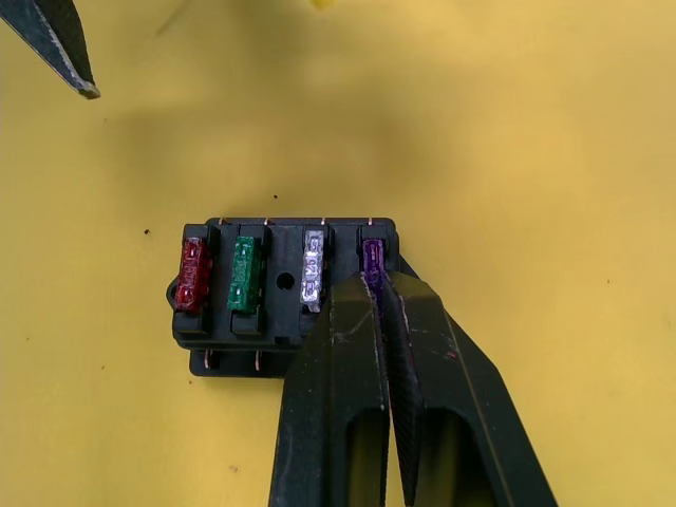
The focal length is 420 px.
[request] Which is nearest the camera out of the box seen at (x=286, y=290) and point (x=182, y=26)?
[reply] the box seen at (x=286, y=290)
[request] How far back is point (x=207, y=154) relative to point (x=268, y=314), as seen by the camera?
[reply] 0.037 metres
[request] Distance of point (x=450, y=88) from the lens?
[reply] 0.171 metres
